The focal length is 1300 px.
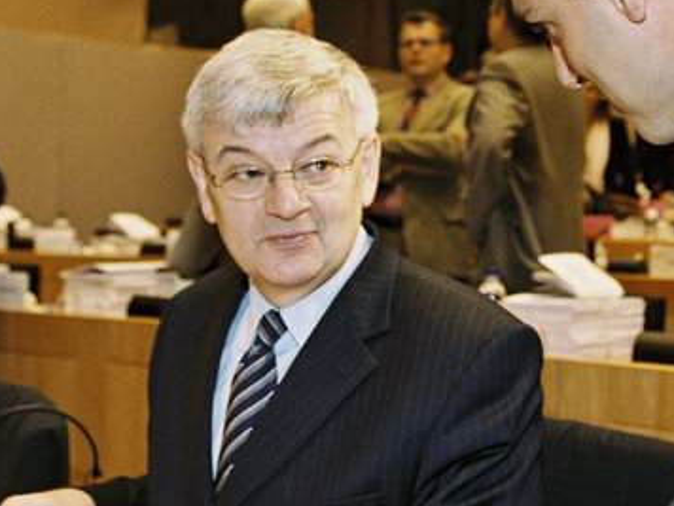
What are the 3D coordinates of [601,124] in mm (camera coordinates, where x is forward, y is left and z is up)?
(8083, -1668, 813)

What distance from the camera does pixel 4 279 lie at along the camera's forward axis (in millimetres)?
4284

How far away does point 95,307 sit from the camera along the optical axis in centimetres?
410

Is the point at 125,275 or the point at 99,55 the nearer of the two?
the point at 125,275

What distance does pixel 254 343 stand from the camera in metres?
1.86

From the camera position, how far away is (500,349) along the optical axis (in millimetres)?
1651

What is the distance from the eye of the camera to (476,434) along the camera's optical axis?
62.8 inches

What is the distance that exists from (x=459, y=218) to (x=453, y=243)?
93mm

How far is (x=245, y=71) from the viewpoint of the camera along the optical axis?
1.85 meters

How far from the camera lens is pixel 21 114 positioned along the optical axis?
8.46m

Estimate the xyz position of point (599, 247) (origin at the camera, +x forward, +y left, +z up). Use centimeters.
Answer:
(633, -129, 3)

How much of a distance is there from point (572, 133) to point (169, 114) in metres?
5.43

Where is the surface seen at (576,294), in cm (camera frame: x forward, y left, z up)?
(306, -57, -10)

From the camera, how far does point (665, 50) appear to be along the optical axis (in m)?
1.14

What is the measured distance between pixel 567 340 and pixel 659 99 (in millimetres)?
1901

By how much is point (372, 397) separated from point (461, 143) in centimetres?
299

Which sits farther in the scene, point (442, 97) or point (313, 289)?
point (442, 97)

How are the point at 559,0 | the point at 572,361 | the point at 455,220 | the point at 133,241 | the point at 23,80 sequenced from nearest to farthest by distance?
the point at 559,0, the point at 572,361, the point at 455,220, the point at 133,241, the point at 23,80

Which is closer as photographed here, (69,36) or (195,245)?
(195,245)

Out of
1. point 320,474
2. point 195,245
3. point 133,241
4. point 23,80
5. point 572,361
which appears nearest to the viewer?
point 320,474

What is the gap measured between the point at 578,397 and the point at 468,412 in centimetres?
142

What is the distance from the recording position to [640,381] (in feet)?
9.38

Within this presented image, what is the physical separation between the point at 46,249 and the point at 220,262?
8.05ft
